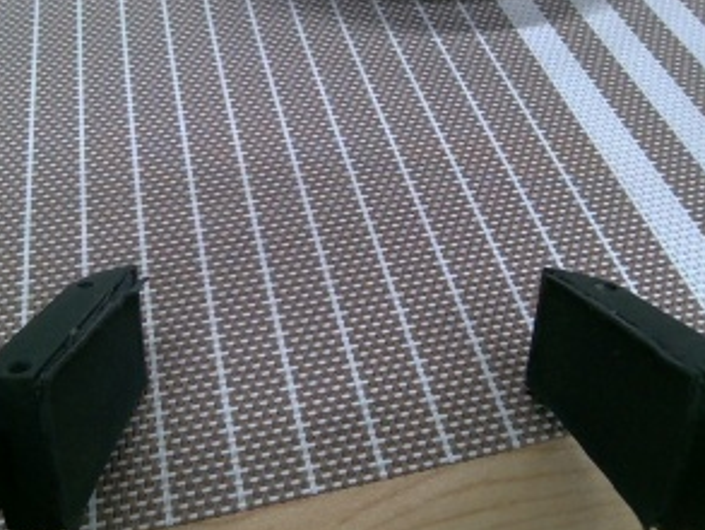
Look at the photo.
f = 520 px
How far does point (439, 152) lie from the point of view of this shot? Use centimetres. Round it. 13 cm
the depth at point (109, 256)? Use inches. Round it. 4 in
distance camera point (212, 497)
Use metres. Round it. 0.09 m
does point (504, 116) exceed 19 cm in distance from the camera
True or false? false
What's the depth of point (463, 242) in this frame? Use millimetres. 121 mm
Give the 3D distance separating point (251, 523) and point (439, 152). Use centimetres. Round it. 9 cm
